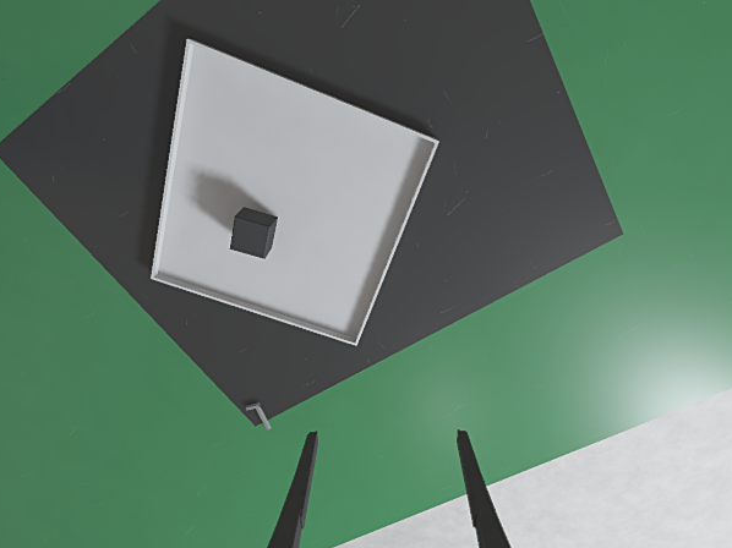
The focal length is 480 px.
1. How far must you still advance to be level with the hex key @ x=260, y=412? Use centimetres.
27.6 cm
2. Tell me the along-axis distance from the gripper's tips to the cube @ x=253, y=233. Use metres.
0.251 m
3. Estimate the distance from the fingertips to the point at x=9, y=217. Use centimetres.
42.7 cm
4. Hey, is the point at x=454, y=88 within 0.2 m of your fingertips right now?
no
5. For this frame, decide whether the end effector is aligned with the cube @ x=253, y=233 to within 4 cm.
no
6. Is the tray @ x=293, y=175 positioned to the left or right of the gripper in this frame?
left
